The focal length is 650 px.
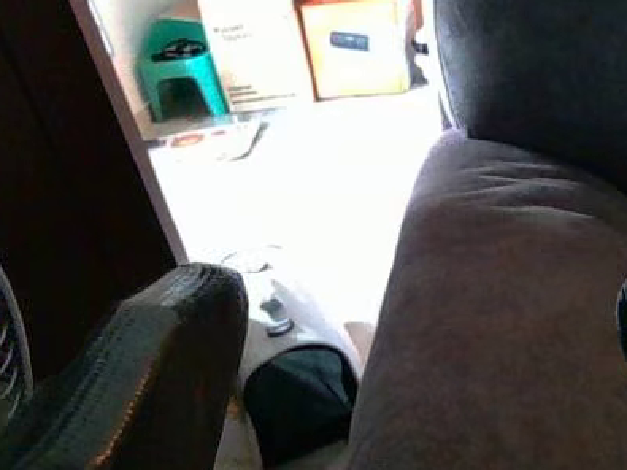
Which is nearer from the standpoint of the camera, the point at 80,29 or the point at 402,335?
the point at 402,335

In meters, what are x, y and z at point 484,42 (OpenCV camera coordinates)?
(0.184, -0.208, 0.677)

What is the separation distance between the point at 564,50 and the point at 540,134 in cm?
8.9

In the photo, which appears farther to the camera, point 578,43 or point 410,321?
point 578,43

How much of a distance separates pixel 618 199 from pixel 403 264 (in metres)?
0.246

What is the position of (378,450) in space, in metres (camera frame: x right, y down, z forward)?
(0.038, 0.127, 0.375)

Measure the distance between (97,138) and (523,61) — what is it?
2.165ft

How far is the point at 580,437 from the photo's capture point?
0.341 m

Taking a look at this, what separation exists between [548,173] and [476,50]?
15.9cm

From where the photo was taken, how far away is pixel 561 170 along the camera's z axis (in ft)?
2.108

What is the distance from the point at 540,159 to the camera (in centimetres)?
66.0

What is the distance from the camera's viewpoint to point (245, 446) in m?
1.144

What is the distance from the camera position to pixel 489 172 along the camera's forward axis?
64.7 cm

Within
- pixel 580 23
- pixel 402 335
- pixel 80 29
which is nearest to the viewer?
pixel 402 335

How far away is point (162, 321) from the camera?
7.7 centimetres

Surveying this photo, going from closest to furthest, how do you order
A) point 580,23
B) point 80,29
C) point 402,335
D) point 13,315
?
point 13,315
point 402,335
point 580,23
point 80,29

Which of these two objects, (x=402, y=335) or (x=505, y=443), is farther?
(x=402, y=335)

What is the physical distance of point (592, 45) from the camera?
0.628 metres

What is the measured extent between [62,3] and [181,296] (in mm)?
960

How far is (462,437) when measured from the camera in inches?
13.87

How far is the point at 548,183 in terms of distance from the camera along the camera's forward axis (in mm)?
616

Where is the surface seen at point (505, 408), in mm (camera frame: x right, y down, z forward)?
(111, 102, 362)

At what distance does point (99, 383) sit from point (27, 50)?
102.9 centimetres
